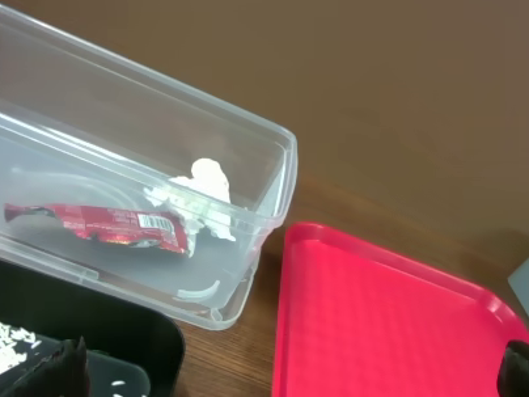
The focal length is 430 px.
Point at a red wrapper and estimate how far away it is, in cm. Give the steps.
Location: (108, 228)
Edge pixels: (6, 207), (186, 234)
Span in the image = √((186 - 6)² + (234 - 207)²) = 182 px
Actual span ≈ 12.1 cm
Depth = focal length · actual span / span in the image = 430 · 12.1 / 182 = 28.6 cm
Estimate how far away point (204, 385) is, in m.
0.278
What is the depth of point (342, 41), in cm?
53.9
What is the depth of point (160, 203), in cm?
27.1
